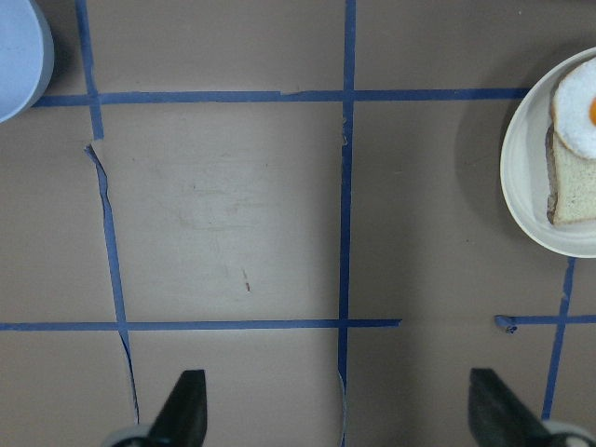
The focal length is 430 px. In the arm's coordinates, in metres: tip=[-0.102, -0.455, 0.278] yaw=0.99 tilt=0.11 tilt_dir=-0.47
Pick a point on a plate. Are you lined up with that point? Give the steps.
Plate: at (525, 186)
Where the gripper would land: (310, 219)
Offset right in the image ≈ 0.209 m
Offset up in the image ≈ 0.031 m
Image right, in the arm's axes = (cos(yaw), sin(yaw)) = (cos(0.99), sin(0.99)) = (0.549, 0.836)
Image up, in the arm's axes = (-sin(yaw), cos(yaw)) = (-0.836, 0.549)
Move = offset right * image right + offset up * image up = 0.209 * (0.549, 0.836) + 0.031 * (-0.836, 0.549) = (0.089, 0.192) m
New position = tip + move = (-0.102, -0.455) + (0.089, 0.192) = (-0.013, -0.263) m
Distance to move = sqrt(0.089^2 + 0.192^2) = 0.212 m
Lined up (within 0.02 m)? 0.212 >= 0.02, so no
